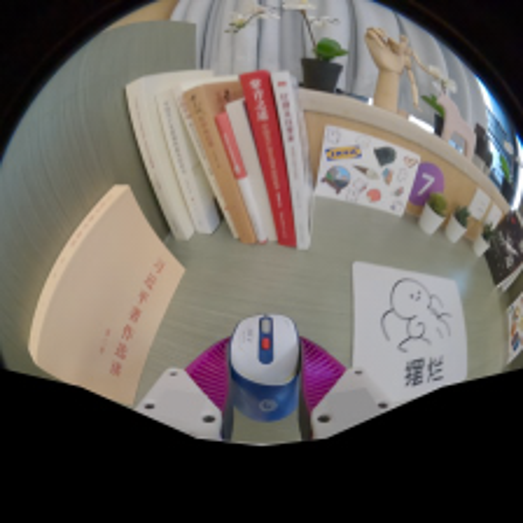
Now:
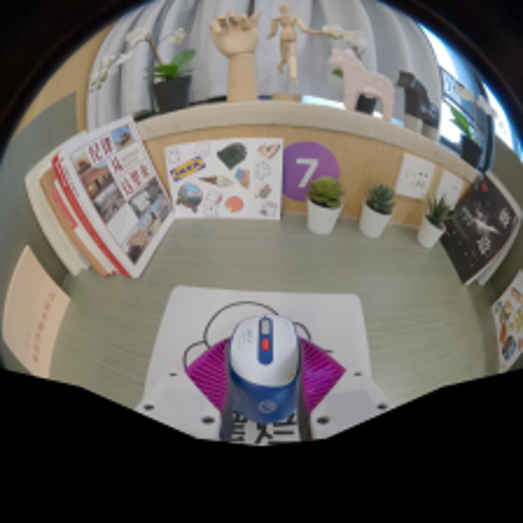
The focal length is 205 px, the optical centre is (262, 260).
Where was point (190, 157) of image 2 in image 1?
[349, 144]
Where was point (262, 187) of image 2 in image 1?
[398, 188]
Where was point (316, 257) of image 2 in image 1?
[431, 251]
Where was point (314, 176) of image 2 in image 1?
[429, 189]
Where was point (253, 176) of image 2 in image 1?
[395, 177]
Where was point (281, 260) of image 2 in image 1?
[415, 249]
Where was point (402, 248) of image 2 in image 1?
[467, 253]
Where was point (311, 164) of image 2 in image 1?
[430, 180]
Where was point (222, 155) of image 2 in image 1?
[378, 153]
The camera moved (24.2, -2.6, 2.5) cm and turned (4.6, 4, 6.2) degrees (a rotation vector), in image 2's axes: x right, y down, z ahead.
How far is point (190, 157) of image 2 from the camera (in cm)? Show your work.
In image 1: (349, 144)
Lens distortion: too large to triangulate
Depth by eye: about 30.7 cm
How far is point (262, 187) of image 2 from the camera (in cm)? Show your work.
In image 1: (398, 188)
Lens distortion: too large to triangulate
Depth by eye: about 33.9 cm
